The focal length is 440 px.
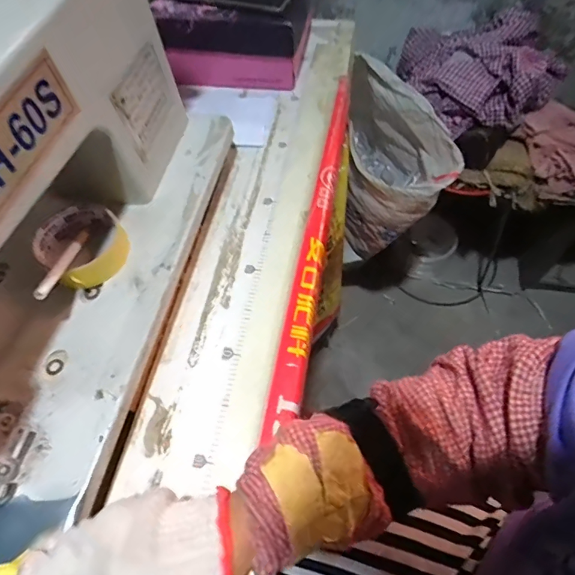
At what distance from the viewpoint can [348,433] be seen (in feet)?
0.940

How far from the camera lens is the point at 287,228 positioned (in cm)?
51.0

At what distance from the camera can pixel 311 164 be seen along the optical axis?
562mm

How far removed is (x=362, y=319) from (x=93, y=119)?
94.5 cm

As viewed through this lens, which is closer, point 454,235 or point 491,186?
point 491,186

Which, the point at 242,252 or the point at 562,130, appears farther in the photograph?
the point at 562,130

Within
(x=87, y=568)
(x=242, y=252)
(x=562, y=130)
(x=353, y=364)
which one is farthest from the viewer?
(x=353, y=364)

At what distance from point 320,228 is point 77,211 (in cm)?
25.5

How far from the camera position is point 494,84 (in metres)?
0.843

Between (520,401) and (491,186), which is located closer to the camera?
(520,401)

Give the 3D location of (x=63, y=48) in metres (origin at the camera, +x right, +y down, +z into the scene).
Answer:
(-0.163, -0.174, 0.320)

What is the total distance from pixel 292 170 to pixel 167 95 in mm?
171

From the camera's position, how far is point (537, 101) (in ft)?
2.911

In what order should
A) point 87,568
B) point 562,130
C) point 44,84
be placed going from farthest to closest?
point 562,130
point 44,84
point 87,568

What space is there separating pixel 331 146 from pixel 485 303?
0.945 metres

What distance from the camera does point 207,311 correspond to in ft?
1.507

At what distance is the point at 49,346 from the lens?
1.275 feet

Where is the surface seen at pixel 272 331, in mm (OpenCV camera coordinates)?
(-15, 44, 438)

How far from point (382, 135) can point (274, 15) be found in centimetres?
42.8

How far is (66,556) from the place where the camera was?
0.801 feet

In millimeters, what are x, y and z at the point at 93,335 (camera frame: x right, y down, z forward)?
(-171, 42, 391)

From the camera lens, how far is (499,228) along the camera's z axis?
47.26 inches

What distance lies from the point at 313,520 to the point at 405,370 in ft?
3.303
